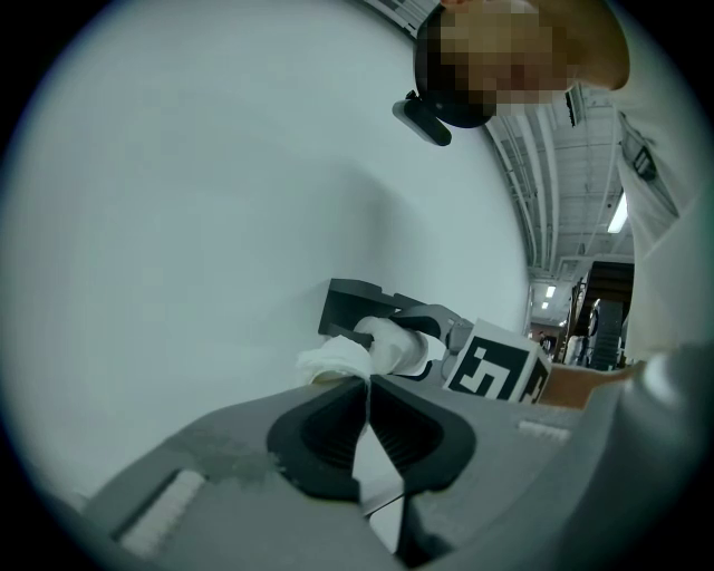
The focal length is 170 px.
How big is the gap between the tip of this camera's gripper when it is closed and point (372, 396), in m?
0.021

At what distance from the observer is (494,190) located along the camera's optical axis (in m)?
0.899

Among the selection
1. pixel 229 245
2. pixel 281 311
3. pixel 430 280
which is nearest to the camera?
pixel 229 245

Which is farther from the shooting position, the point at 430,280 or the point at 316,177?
the point at 430,280

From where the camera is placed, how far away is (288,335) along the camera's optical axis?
24.4 cm

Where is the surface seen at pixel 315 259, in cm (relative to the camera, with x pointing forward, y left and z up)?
(25.9, 7.0, 4.4)

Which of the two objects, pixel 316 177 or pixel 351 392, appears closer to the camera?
pixel 351 392

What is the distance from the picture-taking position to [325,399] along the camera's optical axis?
0.226 feet

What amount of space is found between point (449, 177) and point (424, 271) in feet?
1.234

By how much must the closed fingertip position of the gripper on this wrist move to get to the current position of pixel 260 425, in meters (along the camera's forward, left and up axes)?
(-0.067, 0.042, 0.006)

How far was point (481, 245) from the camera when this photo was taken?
0.693 meters

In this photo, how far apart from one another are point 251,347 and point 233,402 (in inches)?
4.01

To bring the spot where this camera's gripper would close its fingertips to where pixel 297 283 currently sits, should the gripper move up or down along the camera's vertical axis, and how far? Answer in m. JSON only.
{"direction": "up", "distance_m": 0.059}

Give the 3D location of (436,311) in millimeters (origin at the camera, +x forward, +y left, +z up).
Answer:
(207, -101, -32)

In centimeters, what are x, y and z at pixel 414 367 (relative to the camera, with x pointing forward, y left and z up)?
(23.3, -8.2, -12.1)

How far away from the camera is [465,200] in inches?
22.56

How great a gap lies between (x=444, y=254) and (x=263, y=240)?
48.1 centimetres

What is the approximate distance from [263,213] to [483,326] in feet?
0.950

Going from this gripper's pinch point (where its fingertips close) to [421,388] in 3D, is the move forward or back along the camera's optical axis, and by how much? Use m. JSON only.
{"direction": "back", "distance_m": 0.029}

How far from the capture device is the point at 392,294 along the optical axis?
36.5 cm

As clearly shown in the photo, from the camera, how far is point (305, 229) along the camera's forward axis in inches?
9.63

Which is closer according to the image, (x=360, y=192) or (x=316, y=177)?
(x=316, y=177)

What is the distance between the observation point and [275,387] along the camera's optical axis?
23.3 centimetres

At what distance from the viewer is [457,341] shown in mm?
157

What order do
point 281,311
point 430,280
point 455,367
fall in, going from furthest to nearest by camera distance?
1. point 430,280
2. point 281,311
3. point 455,367

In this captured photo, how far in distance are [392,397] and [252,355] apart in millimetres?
225

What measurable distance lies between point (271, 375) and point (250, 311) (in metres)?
0.108
